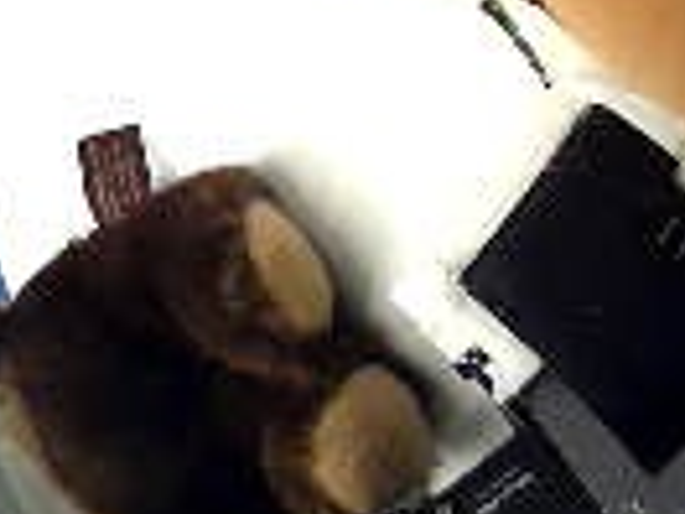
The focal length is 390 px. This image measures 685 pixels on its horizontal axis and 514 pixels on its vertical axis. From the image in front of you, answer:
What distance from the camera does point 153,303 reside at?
9.9cm

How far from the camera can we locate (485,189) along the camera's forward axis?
0.250ft

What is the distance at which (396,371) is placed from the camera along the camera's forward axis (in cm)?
10.6

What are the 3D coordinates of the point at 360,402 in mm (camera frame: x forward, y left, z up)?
(88, -4, -33)

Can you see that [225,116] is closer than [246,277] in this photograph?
No

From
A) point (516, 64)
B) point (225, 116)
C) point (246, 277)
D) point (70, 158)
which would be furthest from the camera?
point (70, 158)

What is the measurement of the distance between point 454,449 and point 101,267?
11.5 centimetres

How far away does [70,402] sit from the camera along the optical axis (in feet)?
0.313

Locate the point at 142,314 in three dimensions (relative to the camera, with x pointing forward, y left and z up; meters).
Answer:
(0.102, 0.055, -0.017)

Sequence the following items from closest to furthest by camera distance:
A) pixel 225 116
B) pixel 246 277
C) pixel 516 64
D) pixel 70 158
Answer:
pixel 516 64 → pixel 246 277 → pixel 225 116 → pixel 70 158

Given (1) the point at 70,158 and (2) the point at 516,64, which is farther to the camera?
(1) the point at 70,158

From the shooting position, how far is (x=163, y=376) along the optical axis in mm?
102

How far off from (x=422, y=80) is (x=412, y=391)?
0.080m

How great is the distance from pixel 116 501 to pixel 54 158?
0.206 meters

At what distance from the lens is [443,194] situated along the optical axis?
0.267 ft

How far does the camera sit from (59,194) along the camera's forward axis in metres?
0.215

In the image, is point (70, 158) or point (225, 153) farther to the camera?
point (70, 158)

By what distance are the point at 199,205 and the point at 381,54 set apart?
5.5 cm

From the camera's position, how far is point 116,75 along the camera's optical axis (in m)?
0.132

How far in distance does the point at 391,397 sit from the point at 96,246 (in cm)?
9.6

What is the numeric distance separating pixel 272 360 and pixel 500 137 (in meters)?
0.068

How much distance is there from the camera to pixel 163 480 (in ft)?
0.322

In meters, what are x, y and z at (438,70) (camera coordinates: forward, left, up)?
(0.071, -0.019, 0.036)
